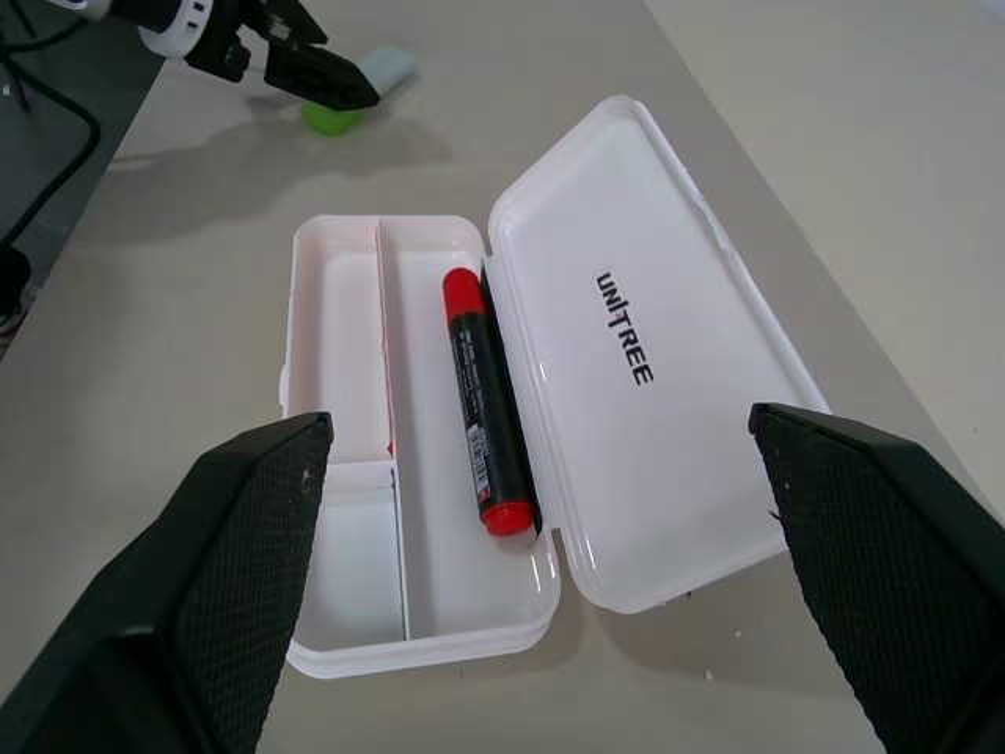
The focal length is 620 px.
How wide is the red marker @ column 482, row 402, so I know how far to open the claw, in cm? Roughly is fine. Digits only.
Answer:
2
How far back from the lens is the red marker @ column 482, row 402, in cm? Roughly is fine. Digits only.
Answer:
23
